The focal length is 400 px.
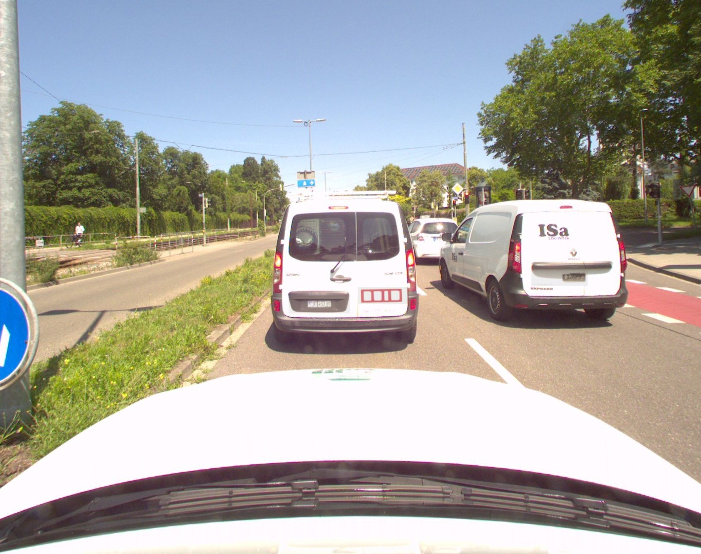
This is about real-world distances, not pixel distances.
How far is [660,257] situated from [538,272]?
1092cm

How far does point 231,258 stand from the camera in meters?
17.3

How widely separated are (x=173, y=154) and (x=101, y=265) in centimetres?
5562

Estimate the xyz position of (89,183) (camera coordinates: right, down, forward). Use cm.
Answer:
(-2632, -921, 3833)

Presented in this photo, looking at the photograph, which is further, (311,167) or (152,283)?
(311,167)

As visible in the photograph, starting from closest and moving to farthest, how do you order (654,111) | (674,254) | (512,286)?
(512,286)
(674,254)
(654,111)

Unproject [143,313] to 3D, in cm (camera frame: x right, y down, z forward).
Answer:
(-309, 51, 596)

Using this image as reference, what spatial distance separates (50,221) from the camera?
1128 inches

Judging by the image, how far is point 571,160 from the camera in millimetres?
41094

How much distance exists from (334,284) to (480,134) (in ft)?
130

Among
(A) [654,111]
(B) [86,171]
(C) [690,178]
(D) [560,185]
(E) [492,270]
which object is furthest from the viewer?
(D) [560,185]

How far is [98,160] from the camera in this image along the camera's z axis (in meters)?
38.0

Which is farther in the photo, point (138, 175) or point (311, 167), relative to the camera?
point (138, 175)

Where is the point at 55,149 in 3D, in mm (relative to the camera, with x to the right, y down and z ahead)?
(-34081, -14404, 43317)

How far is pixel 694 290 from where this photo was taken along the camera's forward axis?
831 centimetres

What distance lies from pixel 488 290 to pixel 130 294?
7456 millimetres

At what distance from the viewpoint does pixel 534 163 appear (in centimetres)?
3815

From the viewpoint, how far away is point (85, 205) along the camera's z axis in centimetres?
3908

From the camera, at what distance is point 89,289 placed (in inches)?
392

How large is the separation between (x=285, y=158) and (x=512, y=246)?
22.3 meters

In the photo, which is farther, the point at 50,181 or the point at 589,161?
the point at 50,181

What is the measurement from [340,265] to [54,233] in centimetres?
3328

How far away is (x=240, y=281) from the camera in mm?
8690
